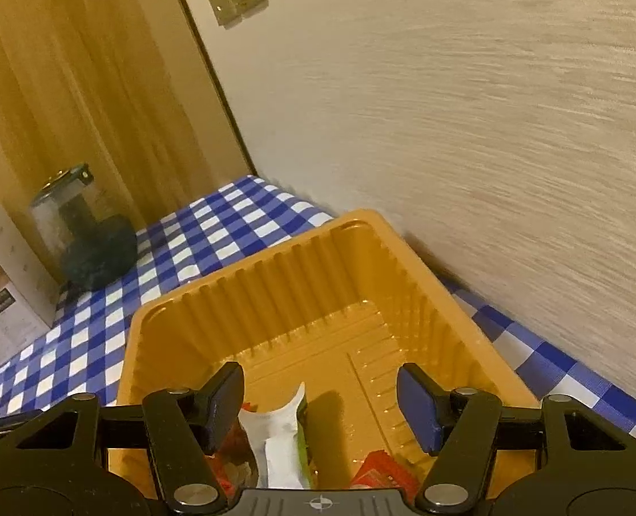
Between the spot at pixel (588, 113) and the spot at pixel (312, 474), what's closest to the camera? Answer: the spot at pixel (588, 113)
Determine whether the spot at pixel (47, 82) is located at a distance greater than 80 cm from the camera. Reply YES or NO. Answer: NO
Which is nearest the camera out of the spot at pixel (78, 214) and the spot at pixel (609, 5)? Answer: the spot at pixel (609, 5)
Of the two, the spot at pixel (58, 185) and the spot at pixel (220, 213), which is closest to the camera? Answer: the spot at pixel (58, 185)
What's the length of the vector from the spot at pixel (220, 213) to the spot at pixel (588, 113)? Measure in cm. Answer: roughly 53.9 cm
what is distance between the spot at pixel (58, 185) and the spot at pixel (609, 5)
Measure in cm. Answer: roughly 59.0 cm
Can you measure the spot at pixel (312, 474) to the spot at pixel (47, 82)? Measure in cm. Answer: roughly 64.0 cm
